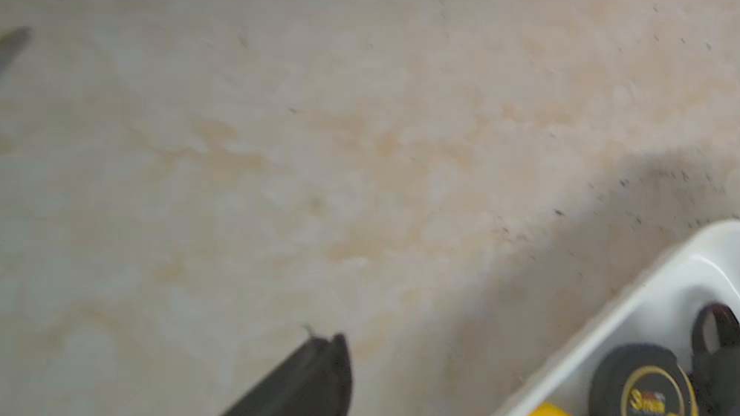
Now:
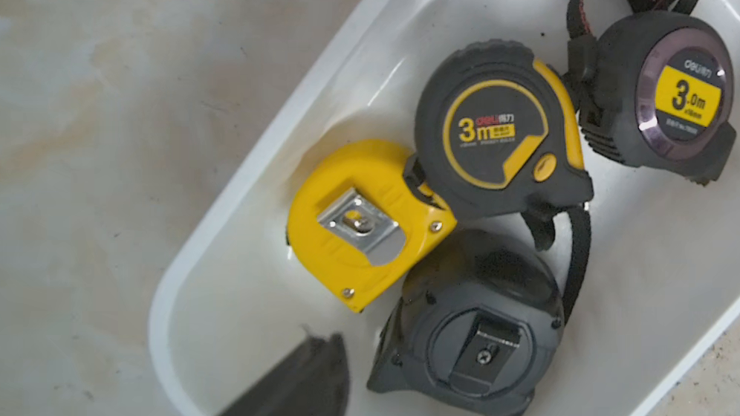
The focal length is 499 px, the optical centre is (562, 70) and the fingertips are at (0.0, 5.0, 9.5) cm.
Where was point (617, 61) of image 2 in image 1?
[727, 373]
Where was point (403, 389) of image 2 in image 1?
out of view
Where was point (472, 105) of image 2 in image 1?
[641, 383]
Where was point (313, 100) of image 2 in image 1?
[567, 368]
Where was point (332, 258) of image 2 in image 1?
out of view
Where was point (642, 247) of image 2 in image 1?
out of view
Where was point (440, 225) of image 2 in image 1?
out of view
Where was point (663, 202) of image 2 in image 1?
out of view
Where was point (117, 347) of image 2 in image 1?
out of view
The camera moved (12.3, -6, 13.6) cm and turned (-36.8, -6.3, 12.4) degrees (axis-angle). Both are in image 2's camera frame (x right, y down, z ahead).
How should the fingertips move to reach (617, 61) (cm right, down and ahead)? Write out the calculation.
In image 1: (727, 373)
Lens distortion: small
With the camera's turn undone = (727, 373) rotated by (36.8, 6.3, -12.4) degrees = (789, -15)
Parallax in x = 789 - 617 = 172 px
Pixels from centre = 789 - 562 = 227 px
Depth = (focal length × move right - pixels from centre × move ahead) / parallax = (499 × 12.3 - 227 × 13.6) / 172 = (6137.7 - 3087.2) / 172 = 3050.5 / 172 = 17.7 cm
Right of the camera = (x - centre x) × depth / focal length = (617 - 562) × 17.7 / 499 = 2.0 cm
Down from the camera = (y - centre y) × depth / focal length = (61 - 70) × 17.7 / 499 = -0.3 cm
Offset = (right, down, depth) - fingertips = (2.0, -0.3, 17.7) - (0.0, 5.0, 9.5) = (2.0, -5.3, 8.2) cm
If I closed now, would that point be between the fingertips? no
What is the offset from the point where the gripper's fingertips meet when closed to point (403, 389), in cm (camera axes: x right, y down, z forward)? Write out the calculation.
In image 1: out of view, so can't triangulate
Depth ≈ 20.2 cm
Right of the camera ≈ -6.5 cm
Down from the camera ≈ 12.1 cm
Offset = (right, down, depth) - fingertips = (-6.5, 12.1, 20.2) - (0.0, 5.0, 9.5) = (-6.5, 7.1, 10.7) cm
If I closed now, would that point be between the fingertips? no
